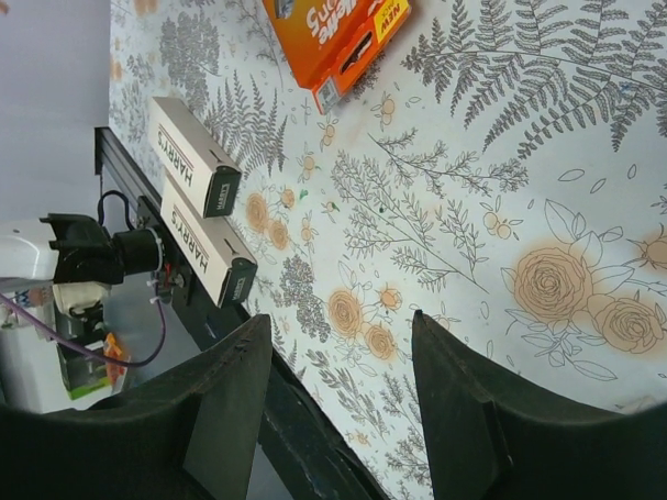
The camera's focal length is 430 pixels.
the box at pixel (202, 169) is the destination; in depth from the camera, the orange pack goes farther
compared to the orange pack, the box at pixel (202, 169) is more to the left in this shot.
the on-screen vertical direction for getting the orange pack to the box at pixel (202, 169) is down
